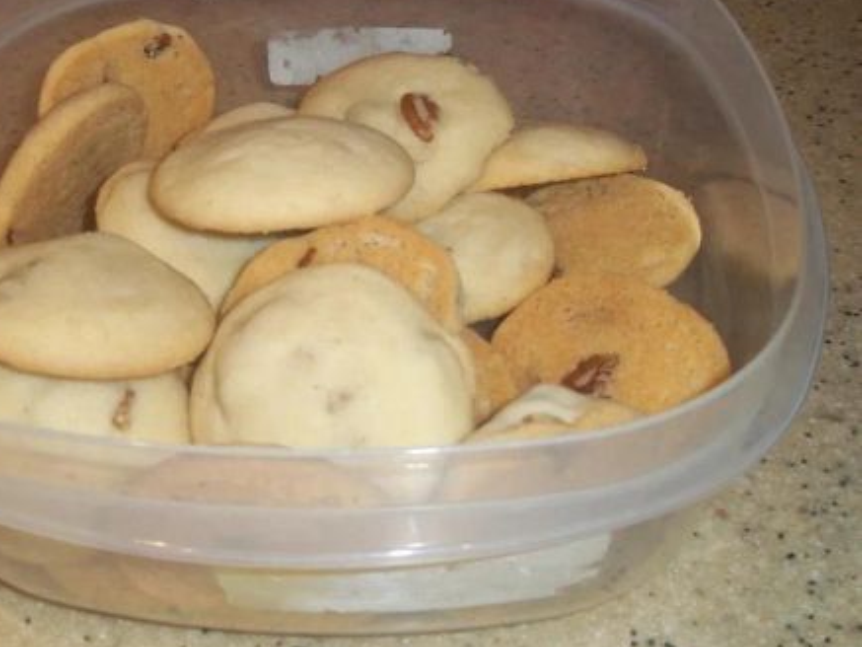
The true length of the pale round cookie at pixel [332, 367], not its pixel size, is 6.3 cm.
